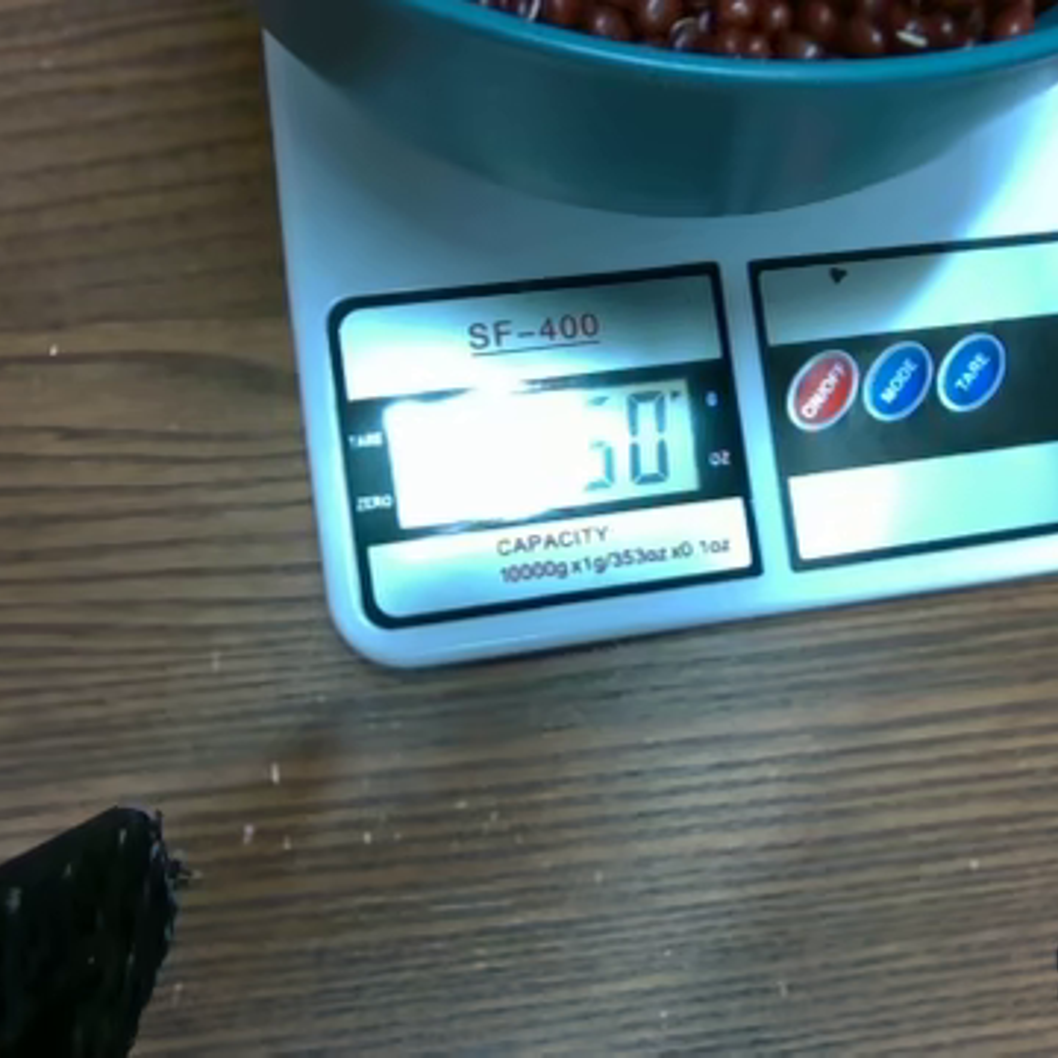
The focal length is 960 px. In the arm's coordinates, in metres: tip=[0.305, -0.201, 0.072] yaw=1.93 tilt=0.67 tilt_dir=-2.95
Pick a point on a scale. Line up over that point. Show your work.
Scale: pixel (959, 509)
Going straight down, the gripper lands at: (574, 806)
Offset right in the image ≈ 0.068 m
Offset up in the image ≈ 0.053 m
Image right, in the arm's axes = (cos(yaw), sin(yaw)) = (cos(1.93), sin(1.93)) = (-0.352, 0.936)
Image up, in the arm's axes = (-sin(yaw), cos(yaw)) = (-0.936, -0.352)
Move = offset right × image right + offset up × image up = 0.068 × (-0.352, 0.936) + 0.053 × (-0.936, -0.352) = (-0.074, 0.045) m
New position = tip + move = (0.305, -0.201) + (-0.074, 0.045) = (0.231, -0.156) m
Distance to move = √((-0.074)² + 0.045²) = 0.087 m
Already lined up (within 0.02 m)? 0.087 ≥ 0.02, so no
